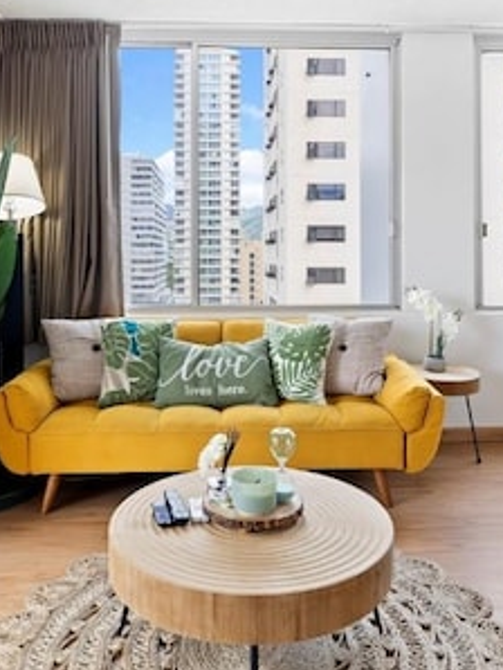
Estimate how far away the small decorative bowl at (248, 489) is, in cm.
170.8
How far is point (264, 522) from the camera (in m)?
1.705
